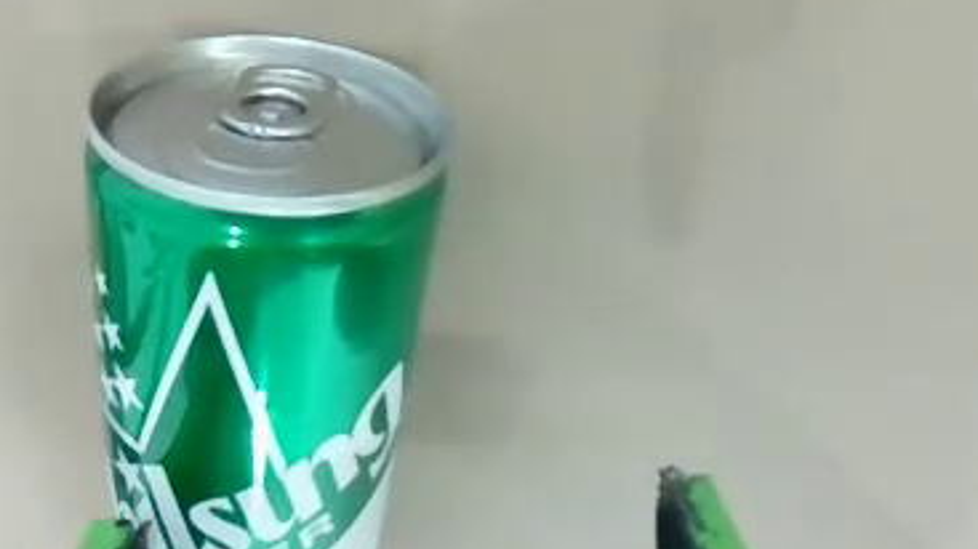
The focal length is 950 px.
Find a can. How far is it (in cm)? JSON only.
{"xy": [262, 169], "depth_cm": 11.7}
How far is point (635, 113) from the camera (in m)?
0.146
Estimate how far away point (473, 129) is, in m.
0.152
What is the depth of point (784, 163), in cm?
14.6
